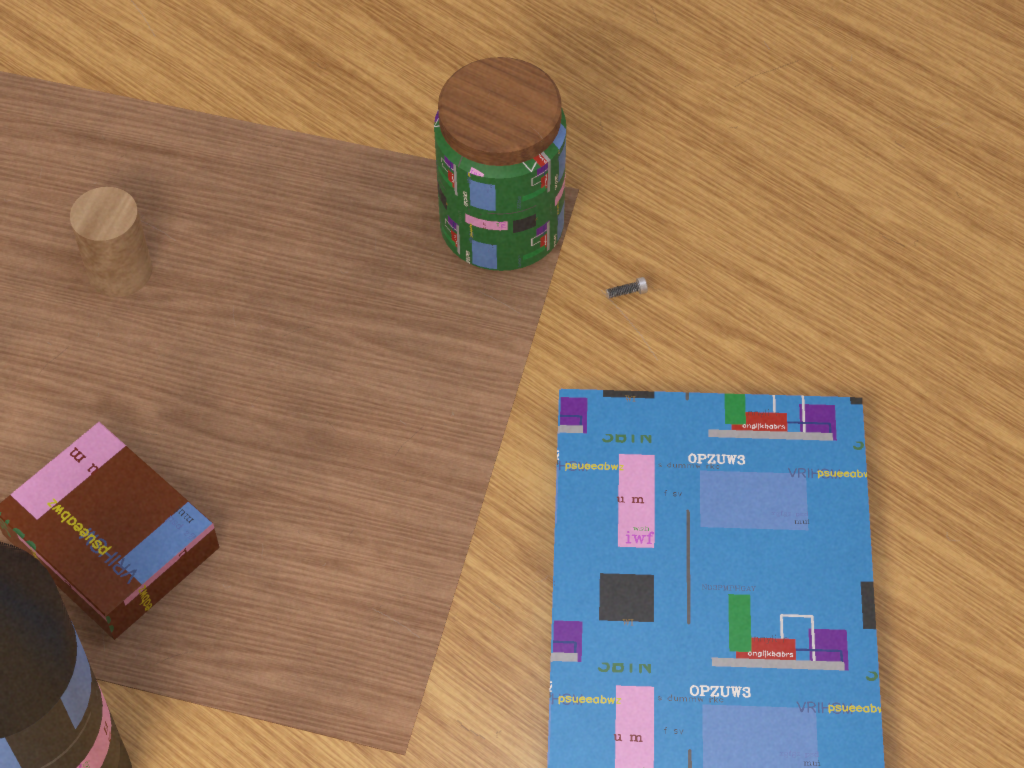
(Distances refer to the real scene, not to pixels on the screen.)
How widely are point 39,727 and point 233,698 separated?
6.78 inches

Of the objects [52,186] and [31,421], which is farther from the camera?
[52,186]

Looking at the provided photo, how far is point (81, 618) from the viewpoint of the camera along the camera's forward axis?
105.9 cm

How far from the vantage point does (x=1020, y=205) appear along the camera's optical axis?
1196 mm

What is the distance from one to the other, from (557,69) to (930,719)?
18.02 inches

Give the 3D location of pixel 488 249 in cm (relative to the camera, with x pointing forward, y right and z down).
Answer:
(114.9, -1.3, -7.4)

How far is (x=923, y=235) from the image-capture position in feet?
3.888

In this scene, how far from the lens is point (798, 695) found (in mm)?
1018

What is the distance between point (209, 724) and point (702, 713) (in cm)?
24.3

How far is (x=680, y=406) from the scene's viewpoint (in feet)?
3.632

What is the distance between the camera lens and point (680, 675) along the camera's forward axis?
102.4 cm

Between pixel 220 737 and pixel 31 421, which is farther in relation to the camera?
pixel 31 421

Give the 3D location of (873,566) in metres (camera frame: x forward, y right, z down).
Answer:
(1.073, 0.187, 0.094)

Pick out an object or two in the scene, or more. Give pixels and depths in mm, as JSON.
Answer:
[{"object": "box", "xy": [107, 529], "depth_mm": 1054}]

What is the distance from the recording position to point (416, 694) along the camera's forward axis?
1.035 meters

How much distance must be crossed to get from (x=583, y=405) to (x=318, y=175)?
8.88 inches

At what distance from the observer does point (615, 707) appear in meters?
1.015

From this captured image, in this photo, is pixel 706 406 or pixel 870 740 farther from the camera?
pixel 706 406
